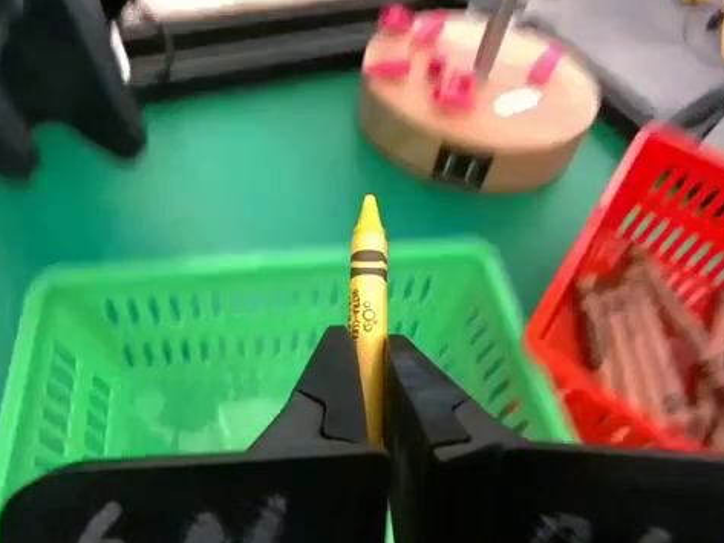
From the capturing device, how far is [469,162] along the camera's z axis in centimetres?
26.4

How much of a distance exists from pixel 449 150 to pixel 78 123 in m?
0.172

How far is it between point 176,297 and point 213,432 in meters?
0.054

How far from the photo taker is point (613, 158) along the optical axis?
315 millimetres

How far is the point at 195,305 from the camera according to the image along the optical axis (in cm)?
16.9

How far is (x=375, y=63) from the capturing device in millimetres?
278

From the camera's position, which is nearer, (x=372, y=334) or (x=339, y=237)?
(x=372, y=334)

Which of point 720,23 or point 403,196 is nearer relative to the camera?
point 403,196

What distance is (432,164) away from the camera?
0.270m

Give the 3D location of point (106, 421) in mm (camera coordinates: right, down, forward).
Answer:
(-92, 54, 171)

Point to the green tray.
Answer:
(58,364)

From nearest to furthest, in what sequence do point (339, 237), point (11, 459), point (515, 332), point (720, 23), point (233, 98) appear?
1. point (11, 459)
2. point (515, 332)
3. point (339, 237)
4. point (233, 98)
5. point (720, 23)

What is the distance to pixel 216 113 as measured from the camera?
29.0 cm

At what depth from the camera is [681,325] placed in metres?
0.230

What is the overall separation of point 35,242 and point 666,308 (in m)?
0.290

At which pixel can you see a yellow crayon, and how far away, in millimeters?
(366, 305), 101 millimeters

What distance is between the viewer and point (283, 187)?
26.2 cm

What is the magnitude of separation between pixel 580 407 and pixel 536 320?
1.18 inches

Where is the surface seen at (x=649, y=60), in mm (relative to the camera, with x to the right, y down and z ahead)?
(1213, -896, 2201)
